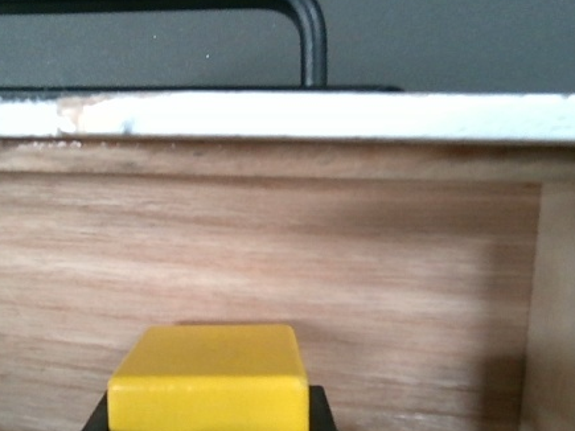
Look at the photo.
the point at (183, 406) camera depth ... 4.6 in
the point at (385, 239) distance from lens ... 7.1 in
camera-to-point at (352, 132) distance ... 4.1 in
